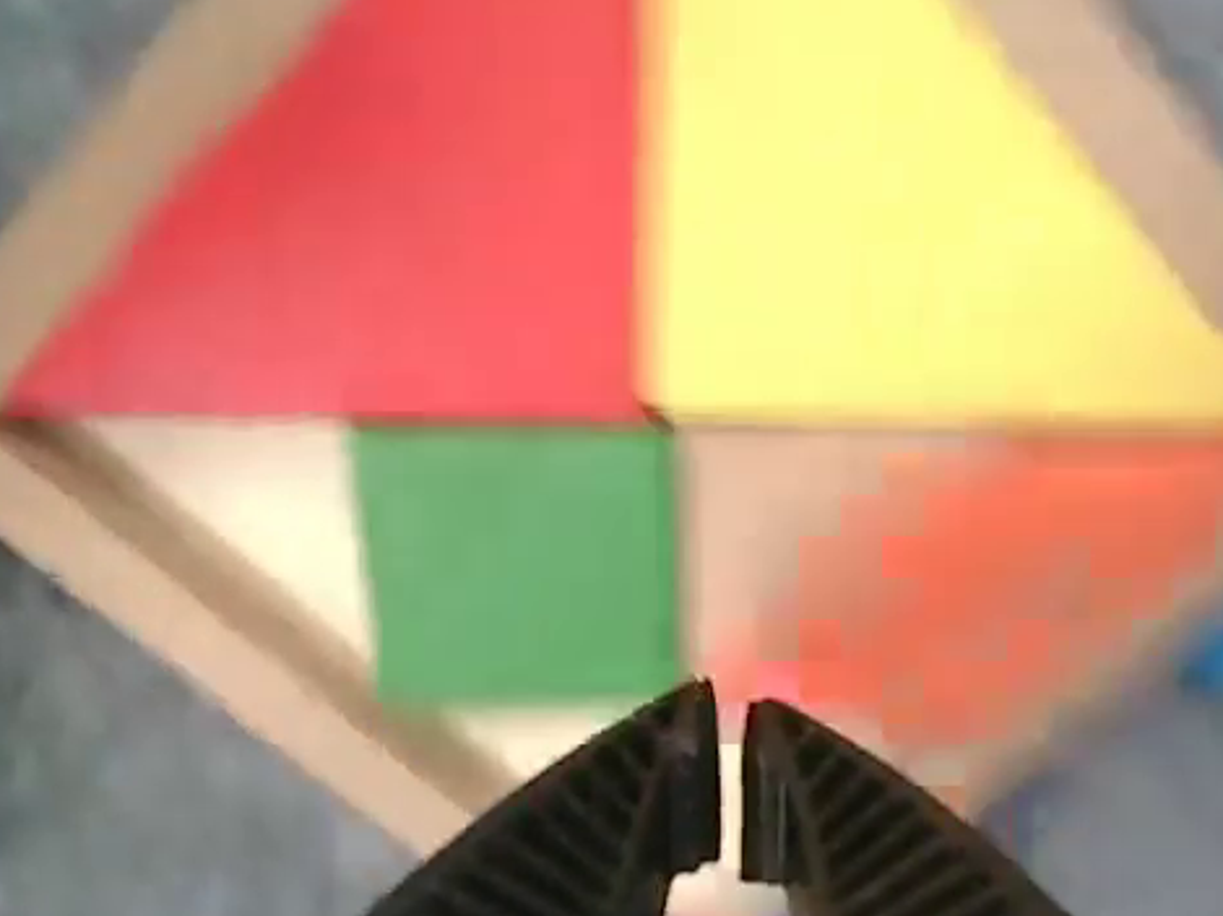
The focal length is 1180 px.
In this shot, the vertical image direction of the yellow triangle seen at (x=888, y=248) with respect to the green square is up.
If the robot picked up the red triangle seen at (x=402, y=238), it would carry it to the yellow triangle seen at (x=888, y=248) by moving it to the right in the frame.
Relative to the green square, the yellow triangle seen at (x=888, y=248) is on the right in the image.
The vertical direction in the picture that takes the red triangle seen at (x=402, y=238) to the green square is down.
